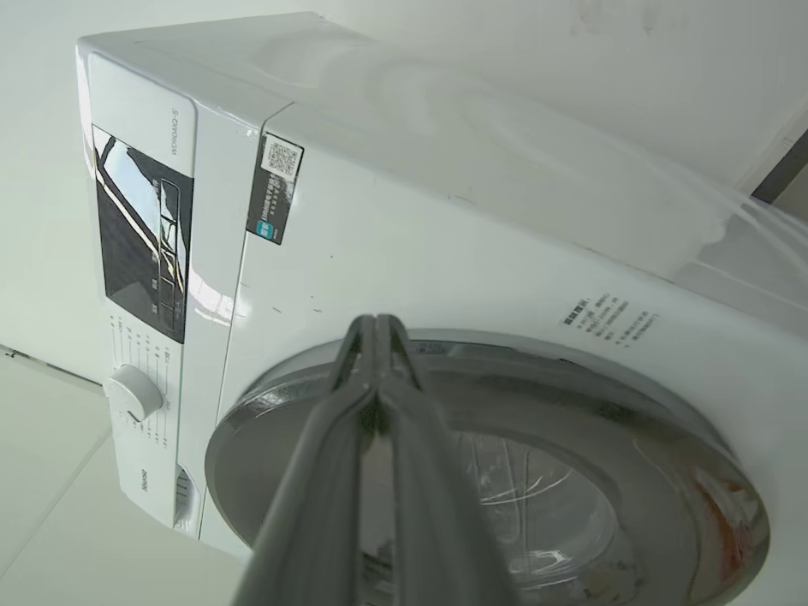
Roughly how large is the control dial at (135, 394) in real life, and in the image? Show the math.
Real span ≈ 5.3 cm
Endpoints: (111, 377), (157, 410)
Span in the image = √((157 - 111)² + (410 - 377)²) = 57 px
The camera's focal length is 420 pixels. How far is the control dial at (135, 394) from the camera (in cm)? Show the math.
Distance from the camera = focal length × real span / span in the image = 420 × 5.3 / 57 = 39.1 cm
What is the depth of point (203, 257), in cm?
29.2
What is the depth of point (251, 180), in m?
0.247
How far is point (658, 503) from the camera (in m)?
0.301
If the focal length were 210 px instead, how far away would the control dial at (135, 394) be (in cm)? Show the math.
Distance from the camera = focal length × real span / span in the image = 210 × 5.3 / 57 = 19.5 cm
